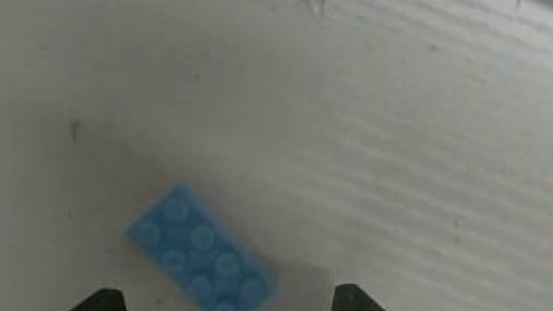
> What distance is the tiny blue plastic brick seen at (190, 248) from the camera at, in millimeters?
155 mm
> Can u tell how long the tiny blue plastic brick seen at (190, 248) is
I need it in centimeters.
3 cm
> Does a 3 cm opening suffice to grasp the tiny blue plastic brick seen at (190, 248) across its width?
Yes
